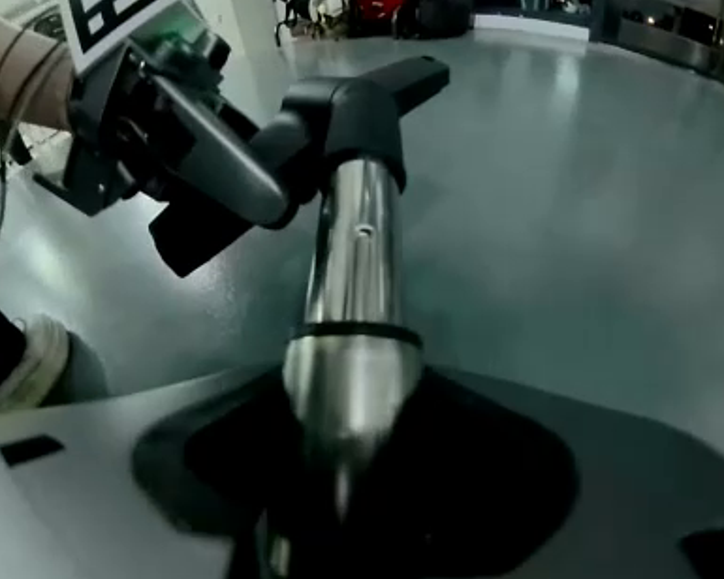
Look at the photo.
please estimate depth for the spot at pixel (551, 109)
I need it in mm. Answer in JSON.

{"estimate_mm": 430}

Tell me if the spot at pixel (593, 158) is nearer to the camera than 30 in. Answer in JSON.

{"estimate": true}

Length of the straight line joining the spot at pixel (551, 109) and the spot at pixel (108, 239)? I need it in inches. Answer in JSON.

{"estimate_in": 33.1}

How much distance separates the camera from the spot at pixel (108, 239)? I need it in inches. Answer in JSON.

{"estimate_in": 14.2}

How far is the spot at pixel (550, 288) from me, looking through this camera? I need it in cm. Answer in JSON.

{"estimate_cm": 22.7}

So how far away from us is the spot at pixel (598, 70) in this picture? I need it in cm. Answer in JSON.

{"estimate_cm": 61.3}

